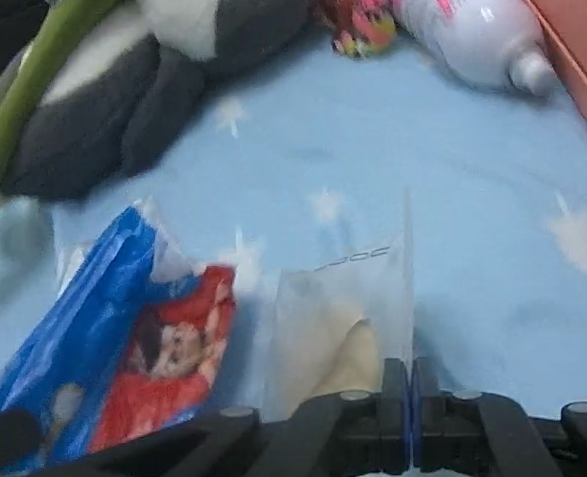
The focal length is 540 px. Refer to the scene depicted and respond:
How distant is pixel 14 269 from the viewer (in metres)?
0.374

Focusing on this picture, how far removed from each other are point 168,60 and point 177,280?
7.62 inches

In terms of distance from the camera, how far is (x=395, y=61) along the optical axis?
0.341m

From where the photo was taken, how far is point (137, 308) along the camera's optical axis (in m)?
0.226

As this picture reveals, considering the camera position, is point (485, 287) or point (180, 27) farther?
point (180, 27)

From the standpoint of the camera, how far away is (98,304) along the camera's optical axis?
21.8cm

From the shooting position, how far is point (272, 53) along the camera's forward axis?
15.85 inches

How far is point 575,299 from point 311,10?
0.284 m

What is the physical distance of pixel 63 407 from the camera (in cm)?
20.4

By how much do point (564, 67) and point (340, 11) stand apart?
0.568 ft

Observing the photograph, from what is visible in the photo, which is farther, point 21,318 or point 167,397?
point 21,318

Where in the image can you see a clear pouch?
(346,316)

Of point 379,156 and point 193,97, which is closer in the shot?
point 379,156

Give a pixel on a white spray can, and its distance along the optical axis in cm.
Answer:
[465,11], 27.0 cm

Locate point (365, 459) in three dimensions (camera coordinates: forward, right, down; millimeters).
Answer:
(92, 12, 40)

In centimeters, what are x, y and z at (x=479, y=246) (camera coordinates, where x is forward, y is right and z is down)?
(23.2, 8.3, 0.3)

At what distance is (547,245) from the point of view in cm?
21.7

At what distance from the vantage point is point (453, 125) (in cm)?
28.4

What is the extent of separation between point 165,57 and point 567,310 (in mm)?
303
